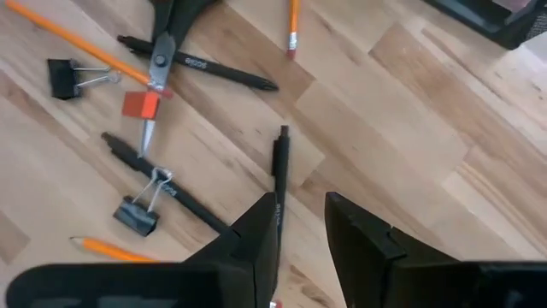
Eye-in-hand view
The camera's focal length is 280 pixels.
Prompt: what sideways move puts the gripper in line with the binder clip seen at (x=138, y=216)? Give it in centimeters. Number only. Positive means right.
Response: -12.5

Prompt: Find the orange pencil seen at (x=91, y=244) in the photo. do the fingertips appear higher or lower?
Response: higher

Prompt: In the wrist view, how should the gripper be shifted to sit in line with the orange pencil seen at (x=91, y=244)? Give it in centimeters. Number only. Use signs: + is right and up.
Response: -17.0, -9.7

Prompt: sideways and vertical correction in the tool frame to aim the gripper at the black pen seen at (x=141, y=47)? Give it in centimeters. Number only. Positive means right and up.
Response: -12.6, 5.9

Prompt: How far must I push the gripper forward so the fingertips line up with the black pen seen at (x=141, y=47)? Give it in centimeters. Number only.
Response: 15.2

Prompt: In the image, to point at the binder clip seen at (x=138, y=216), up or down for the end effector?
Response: down

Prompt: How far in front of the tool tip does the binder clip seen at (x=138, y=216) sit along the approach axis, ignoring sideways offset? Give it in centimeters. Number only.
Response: 9.7

